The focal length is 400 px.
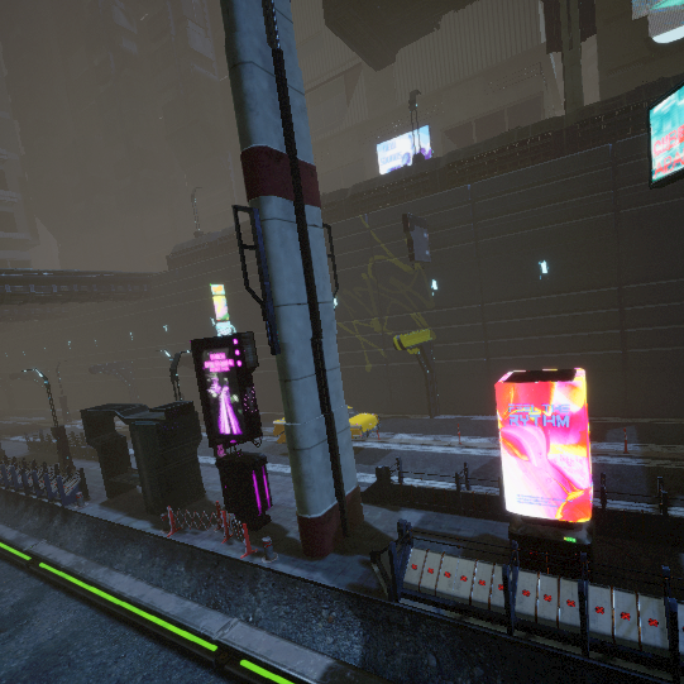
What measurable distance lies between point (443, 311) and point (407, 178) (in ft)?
25.0

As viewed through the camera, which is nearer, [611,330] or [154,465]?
[154,465]

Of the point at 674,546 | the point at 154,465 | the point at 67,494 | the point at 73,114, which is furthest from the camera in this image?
the point at 73,114

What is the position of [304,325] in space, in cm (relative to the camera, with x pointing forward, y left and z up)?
(1026, 93, 38)

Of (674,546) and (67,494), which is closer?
(674,546)

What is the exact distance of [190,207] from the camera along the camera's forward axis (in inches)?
2145

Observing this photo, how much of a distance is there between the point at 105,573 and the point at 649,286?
22501 millimetres

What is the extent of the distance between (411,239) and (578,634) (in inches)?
651

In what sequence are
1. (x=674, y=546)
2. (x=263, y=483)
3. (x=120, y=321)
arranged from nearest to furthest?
(x=674, y=546) < (x=263, y=483) < (x=120, y=321)

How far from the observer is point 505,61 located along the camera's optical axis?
3205 centimetres

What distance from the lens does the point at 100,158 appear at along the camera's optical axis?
6138cm

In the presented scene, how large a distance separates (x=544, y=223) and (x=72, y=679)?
22.5 metres

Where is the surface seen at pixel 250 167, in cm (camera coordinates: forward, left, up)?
(973, 208, 399)

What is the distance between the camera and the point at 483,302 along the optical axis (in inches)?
828

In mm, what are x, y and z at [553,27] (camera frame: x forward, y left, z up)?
(21056, -10719, 15838)

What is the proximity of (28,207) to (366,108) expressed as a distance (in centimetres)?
5836

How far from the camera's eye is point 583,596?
20.3ft

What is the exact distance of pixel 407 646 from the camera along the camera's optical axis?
25.2 feet

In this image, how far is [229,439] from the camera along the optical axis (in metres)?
12.5

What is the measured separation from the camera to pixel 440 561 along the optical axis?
8348 millimetres

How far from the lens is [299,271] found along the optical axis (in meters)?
10.3

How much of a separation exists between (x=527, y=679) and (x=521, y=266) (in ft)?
56.3
